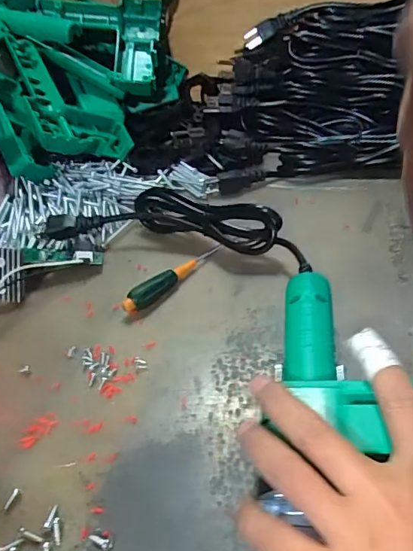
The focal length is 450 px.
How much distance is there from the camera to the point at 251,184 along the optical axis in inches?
19.63

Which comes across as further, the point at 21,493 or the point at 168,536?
the point at 21,493

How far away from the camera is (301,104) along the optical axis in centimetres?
56.5

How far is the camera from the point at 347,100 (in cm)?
55.0

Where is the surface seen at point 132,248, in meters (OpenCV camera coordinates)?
(-0.071, -0.025, 0.450)

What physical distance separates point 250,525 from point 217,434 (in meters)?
0.087

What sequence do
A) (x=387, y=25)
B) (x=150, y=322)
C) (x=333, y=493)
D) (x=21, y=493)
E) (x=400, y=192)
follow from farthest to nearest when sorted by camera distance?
(x=387, y=25), (x=400, y=192), (x=150, y=322), (x=21, y=493), (x=333, y=493)

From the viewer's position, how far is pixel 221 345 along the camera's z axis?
0.332m

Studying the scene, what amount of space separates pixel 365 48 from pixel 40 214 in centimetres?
40.4

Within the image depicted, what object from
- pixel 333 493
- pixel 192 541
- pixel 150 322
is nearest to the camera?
pixel 333 493

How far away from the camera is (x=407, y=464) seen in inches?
6.91

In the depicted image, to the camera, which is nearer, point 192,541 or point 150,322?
point 192,541

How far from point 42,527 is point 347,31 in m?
0.564

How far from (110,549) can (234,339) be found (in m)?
0.159

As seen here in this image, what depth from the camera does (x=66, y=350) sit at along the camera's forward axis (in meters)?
0.353

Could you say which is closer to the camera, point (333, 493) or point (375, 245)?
point (333, 493)

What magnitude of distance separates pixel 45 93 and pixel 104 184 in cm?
13.0

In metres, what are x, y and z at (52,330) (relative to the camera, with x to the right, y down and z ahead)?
(-0.126, 0.046, 0.376)

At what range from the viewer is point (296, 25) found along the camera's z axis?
0.558 m

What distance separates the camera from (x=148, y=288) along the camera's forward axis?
37.5cm

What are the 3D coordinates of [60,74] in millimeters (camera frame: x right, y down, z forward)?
(-187, -258, 626)

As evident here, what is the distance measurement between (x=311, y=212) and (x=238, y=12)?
31.3 cm

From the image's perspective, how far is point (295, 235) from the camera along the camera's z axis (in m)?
0.428
